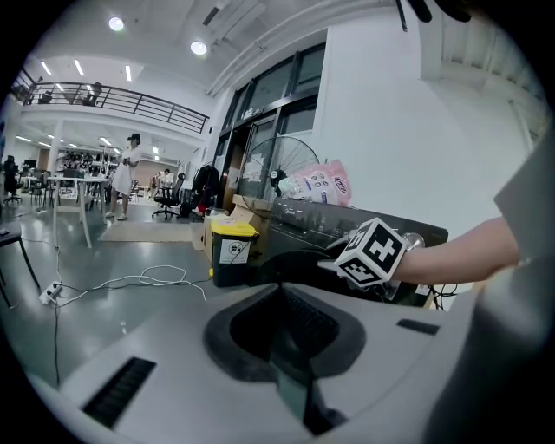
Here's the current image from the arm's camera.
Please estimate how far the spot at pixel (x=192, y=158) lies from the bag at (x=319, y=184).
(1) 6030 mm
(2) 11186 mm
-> (1)
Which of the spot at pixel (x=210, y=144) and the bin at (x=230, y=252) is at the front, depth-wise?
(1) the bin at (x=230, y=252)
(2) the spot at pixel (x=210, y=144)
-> (1)
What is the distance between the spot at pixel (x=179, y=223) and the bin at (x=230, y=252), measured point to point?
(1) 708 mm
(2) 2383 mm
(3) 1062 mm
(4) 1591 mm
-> (2)
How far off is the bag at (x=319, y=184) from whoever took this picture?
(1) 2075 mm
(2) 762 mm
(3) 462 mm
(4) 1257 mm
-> (3)
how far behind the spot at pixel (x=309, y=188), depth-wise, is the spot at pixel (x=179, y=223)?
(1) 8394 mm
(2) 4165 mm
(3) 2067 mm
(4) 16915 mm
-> (3)
